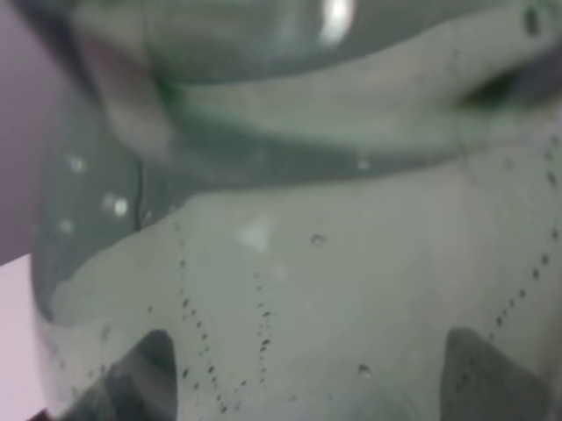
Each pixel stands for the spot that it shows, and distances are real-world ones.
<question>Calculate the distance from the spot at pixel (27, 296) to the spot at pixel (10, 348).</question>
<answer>2.9 cm</answer>
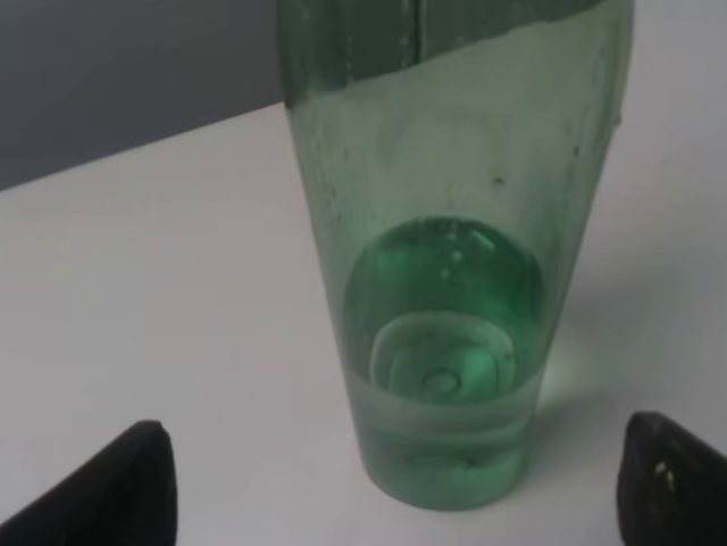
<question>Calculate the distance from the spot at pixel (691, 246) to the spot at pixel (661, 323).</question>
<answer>4.8 cm</answer>
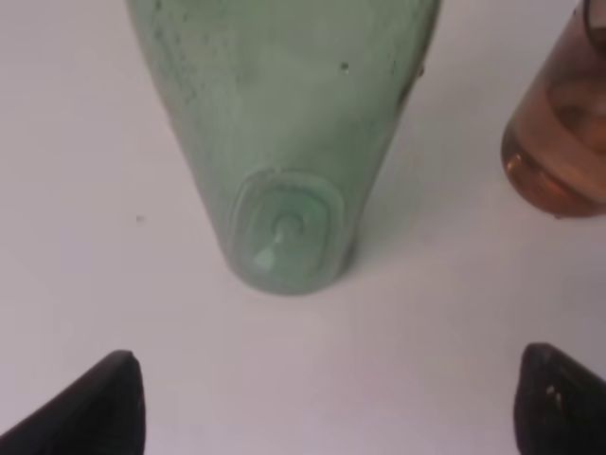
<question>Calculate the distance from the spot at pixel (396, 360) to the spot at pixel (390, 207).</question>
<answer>7.1 cm</answer>
